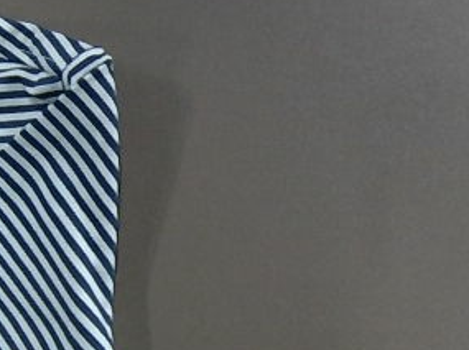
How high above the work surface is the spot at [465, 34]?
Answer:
roughly 0.0 cm
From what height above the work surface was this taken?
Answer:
roughly 30.3 cm
